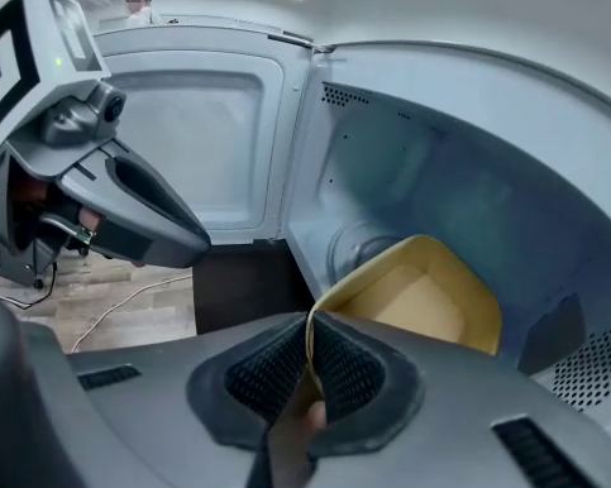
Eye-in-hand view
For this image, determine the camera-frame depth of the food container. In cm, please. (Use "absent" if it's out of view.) 15.7 cm
